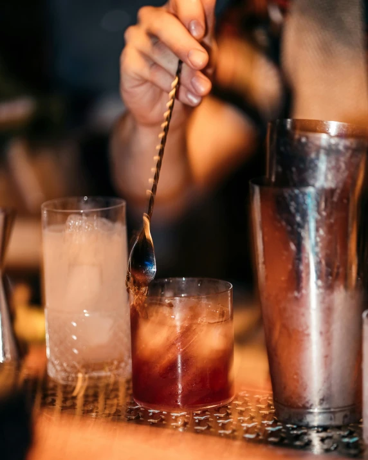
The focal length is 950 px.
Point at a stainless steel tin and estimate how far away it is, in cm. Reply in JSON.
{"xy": [310, 302], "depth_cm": 63.9}
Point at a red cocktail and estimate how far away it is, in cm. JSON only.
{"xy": [183, 345], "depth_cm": 68.0}
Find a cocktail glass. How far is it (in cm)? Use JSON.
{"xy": [86, 288], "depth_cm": 77.3}
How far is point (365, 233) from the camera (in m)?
0.65
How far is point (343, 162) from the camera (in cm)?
62.7
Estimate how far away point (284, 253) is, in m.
0.64
